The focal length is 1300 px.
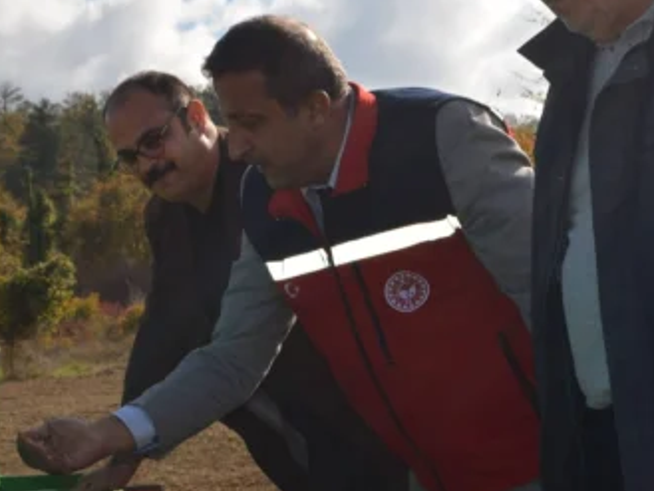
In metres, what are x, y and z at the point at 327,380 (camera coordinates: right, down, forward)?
(0.00, 0.37, 3.56)

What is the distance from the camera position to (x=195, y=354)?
11.3ft

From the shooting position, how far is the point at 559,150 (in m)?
2.46

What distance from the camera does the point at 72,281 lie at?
1411 inches

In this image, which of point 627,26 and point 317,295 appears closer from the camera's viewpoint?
point 627,26

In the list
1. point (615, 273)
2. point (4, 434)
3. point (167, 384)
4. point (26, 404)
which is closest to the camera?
point (615, 273)

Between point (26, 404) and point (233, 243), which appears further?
point (26, 404)

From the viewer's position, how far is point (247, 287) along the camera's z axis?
345cm

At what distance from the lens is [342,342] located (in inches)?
120

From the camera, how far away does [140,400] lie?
340 cm

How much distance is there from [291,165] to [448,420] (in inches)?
27.0

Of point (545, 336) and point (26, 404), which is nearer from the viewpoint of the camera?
point (545, 336)

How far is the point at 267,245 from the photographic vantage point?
10.5 ft

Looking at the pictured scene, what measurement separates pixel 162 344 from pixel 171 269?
0.85ft

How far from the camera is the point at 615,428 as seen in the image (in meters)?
2.28

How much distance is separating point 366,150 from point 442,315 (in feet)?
1.38

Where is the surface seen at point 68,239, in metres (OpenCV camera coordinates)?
(-12.82, -0.29, 64.22)

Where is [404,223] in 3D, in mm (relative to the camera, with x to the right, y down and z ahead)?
(172, -49, 2924)

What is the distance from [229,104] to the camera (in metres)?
3.01

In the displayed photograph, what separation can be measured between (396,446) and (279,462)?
973 mm

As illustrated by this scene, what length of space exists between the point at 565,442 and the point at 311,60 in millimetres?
1103

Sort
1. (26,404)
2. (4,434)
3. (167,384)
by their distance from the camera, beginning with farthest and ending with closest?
(26,404) > (4,434) > (167,384)

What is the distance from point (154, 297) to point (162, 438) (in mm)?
1102
